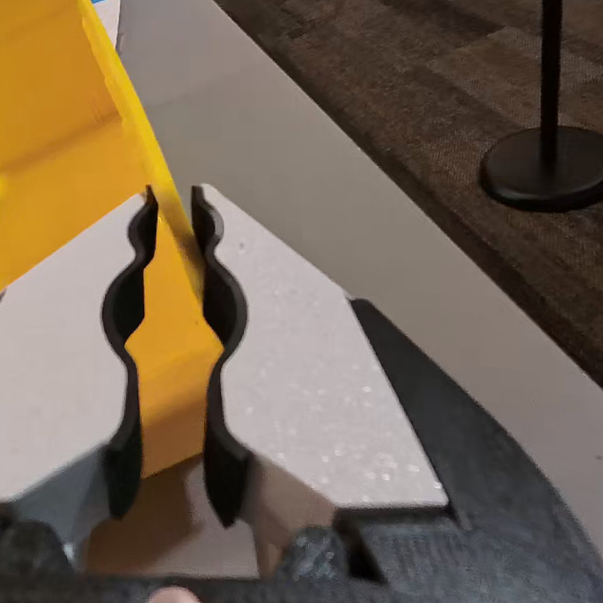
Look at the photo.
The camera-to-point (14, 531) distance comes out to 2 inches.
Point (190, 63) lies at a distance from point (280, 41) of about 68 inches.
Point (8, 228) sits 12 inches from the camera.
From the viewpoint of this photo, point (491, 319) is 8 inches away.
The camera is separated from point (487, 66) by 60 inches.
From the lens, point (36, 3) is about 11 inches away.
